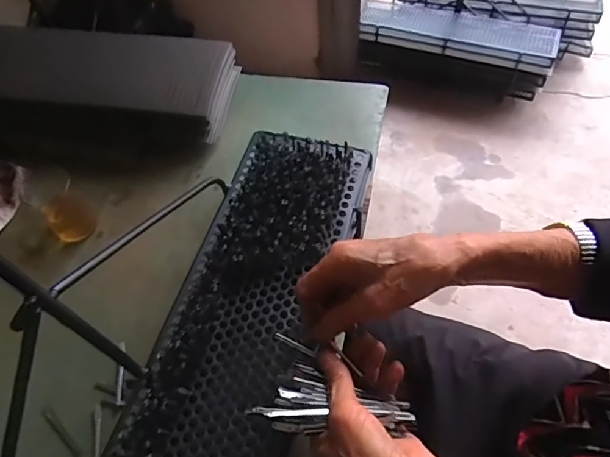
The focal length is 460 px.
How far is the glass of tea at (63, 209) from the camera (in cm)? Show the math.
Edge pixels: (27, 169), (91, 235)
Real span: about 11.4 cm
Span in the image = sqrt((91 - 27)^2 + (235 - 169)^2) = 92 px
Depth = focal length * real span / span in the image = 460 * 11.4 / 92 = 57.0 cm
